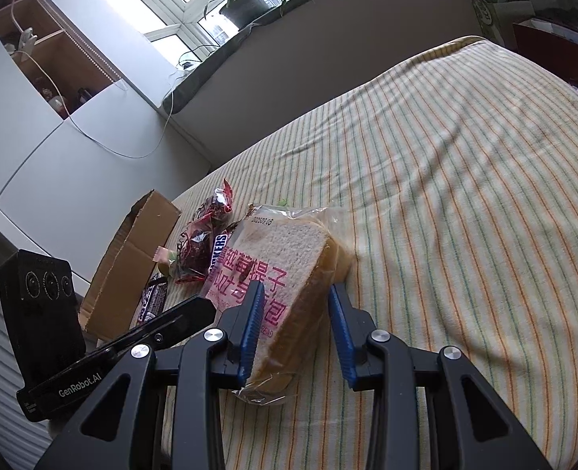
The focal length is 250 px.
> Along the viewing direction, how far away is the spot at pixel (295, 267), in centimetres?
12.3 cm
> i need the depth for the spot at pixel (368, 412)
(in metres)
0.090 m
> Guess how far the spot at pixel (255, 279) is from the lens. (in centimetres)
13.3 cm
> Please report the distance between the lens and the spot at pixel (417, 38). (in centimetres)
46.6 cm
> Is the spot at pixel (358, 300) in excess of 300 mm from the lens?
no
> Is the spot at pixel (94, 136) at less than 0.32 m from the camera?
no
